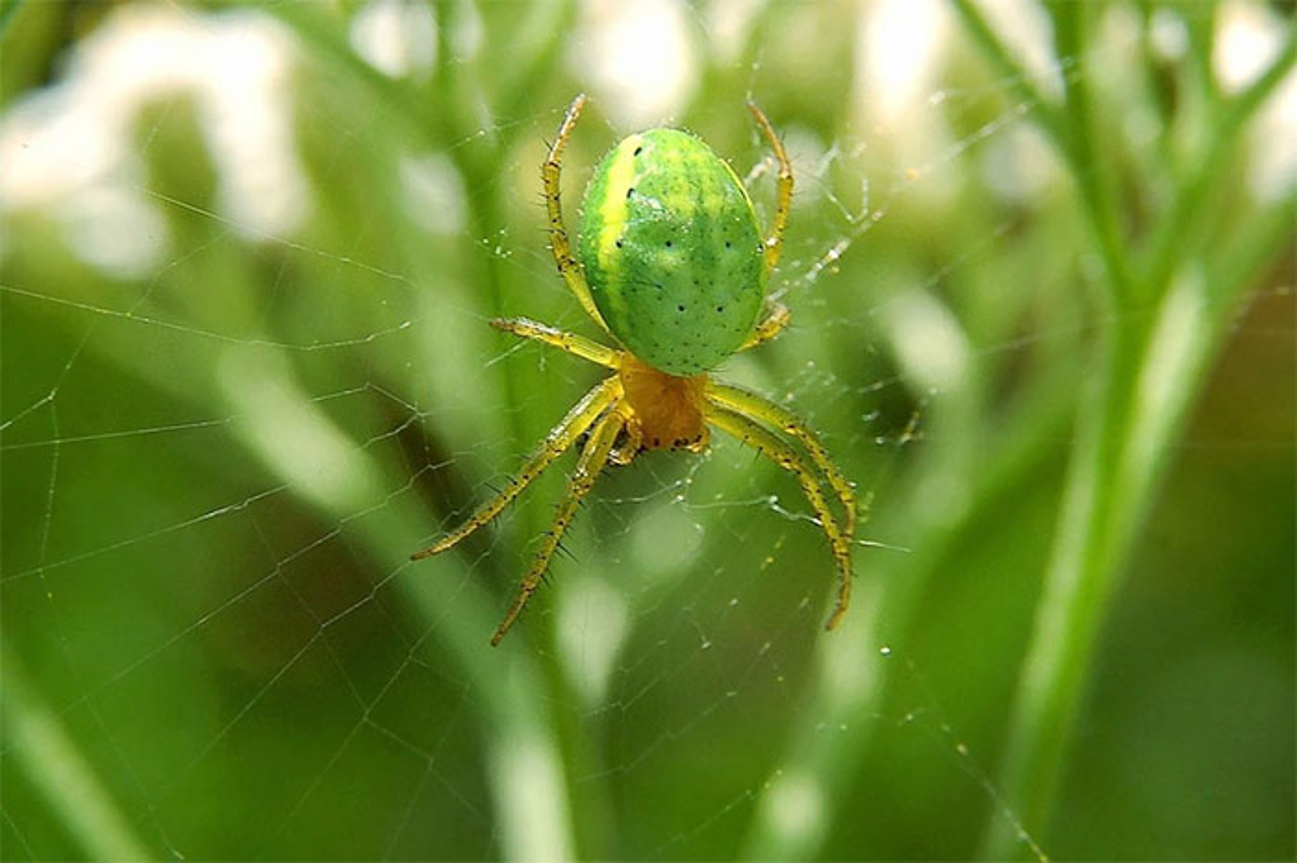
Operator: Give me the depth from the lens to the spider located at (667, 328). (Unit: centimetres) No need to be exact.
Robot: 6 centimeters
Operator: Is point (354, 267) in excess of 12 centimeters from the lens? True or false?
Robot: false
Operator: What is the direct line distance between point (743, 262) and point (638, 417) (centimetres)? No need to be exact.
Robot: 1 centimeter
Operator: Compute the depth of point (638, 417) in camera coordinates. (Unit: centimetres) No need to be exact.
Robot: 7 centimeters
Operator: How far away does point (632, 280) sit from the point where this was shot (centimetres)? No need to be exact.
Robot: 6 centimeters
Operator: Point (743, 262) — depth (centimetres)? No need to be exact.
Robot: 6 centimeters
